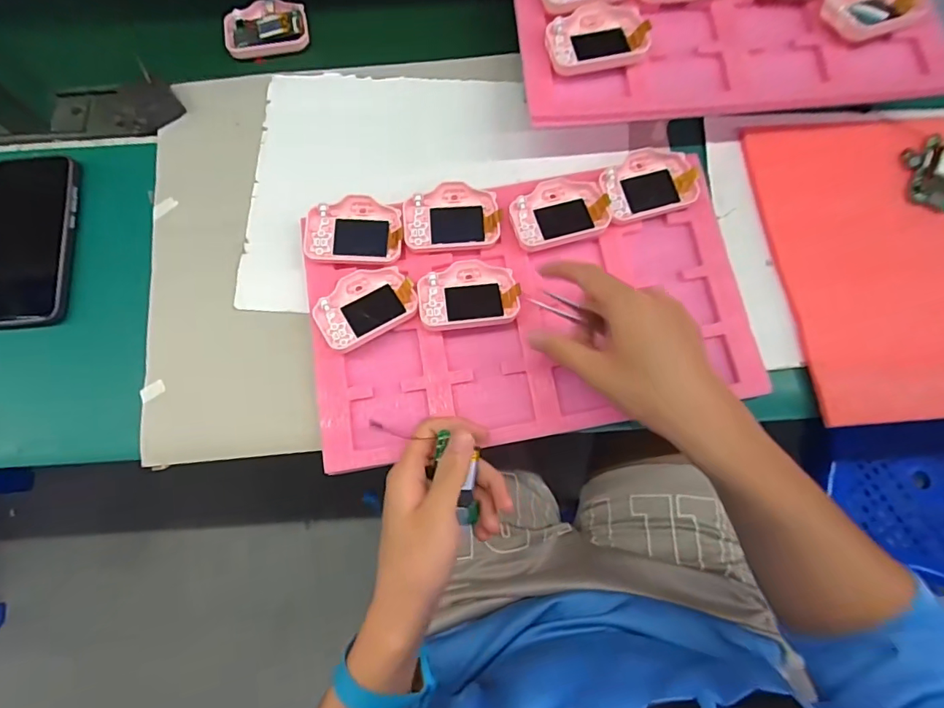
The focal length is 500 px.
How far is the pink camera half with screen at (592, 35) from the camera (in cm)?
43.5
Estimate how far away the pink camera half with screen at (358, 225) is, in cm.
44.8
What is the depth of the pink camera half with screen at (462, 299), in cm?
43.3
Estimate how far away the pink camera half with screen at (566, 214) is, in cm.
45.0
